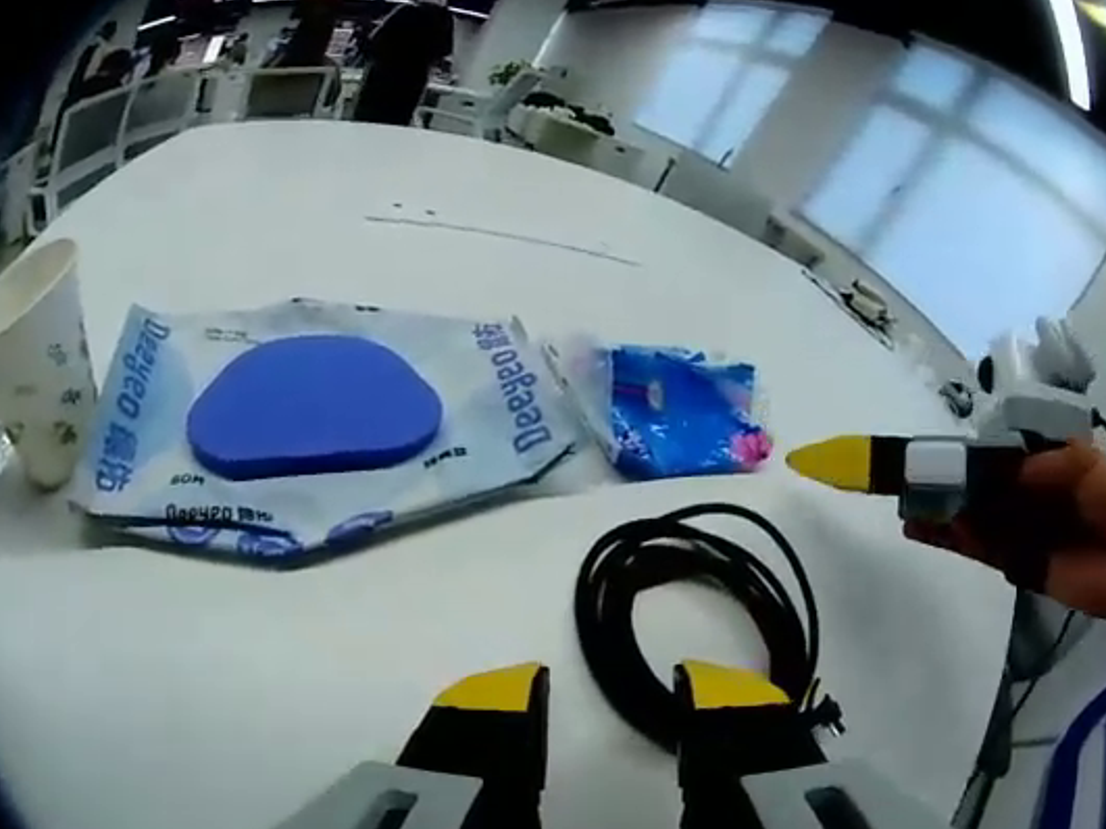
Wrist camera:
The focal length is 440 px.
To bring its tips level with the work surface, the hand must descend 2.1cm.
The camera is 13.6cm above the work surface.
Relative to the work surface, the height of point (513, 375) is 2.1cm.
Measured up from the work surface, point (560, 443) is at 2.1cm.
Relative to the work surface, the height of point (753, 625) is 0.0cm.
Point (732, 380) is 2.6cm above the work surface.
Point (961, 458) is 10.6cm above the work surface.
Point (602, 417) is 1.6cm above the work surface.
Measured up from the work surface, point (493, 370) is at 1.7cm.
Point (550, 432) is 2.1cm above the work surface.
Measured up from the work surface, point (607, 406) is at 1.9cm.
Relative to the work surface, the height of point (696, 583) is 0.0cm.
